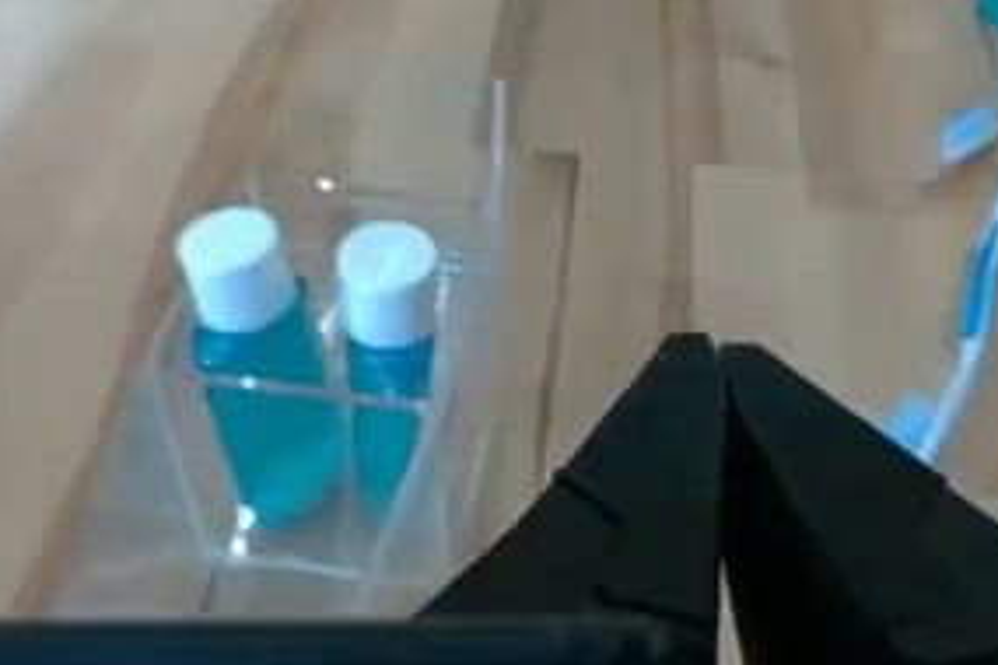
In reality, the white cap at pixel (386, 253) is 2.1 centimetres wide.
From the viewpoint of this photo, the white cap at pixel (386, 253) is 26.0 centimetres away.
